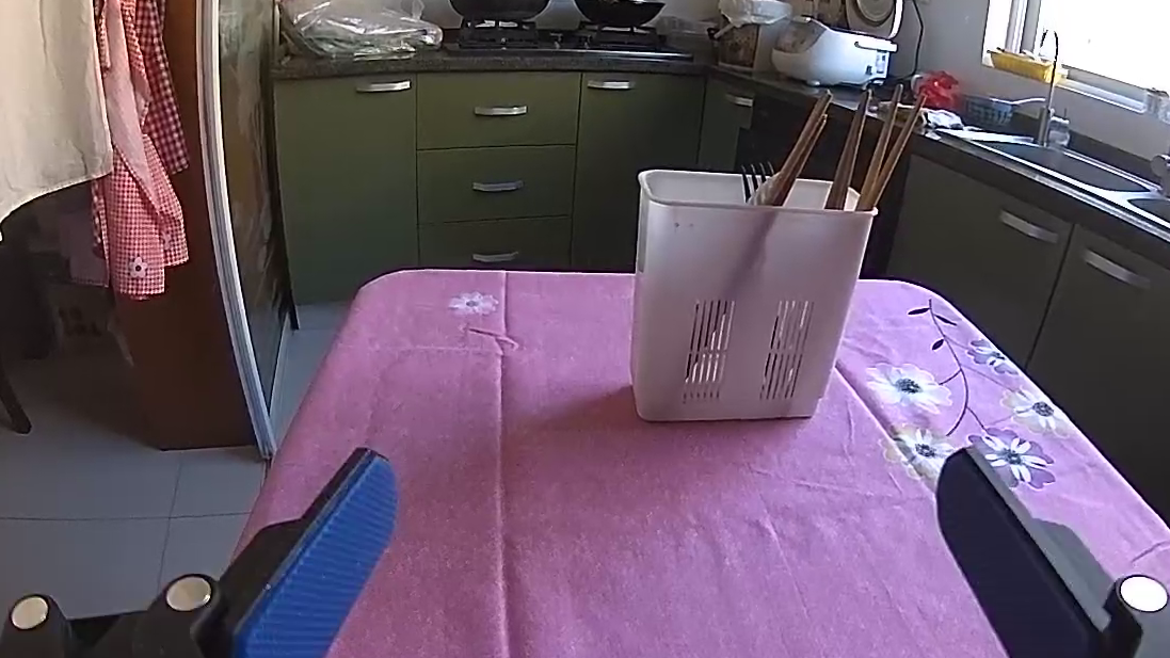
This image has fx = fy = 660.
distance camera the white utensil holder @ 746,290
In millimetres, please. Around 394 mm.
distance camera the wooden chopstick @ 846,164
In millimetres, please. Around 420 mm.
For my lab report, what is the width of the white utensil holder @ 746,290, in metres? Just about 0.137 m.
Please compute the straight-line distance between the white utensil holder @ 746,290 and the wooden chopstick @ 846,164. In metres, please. ~0.112 m
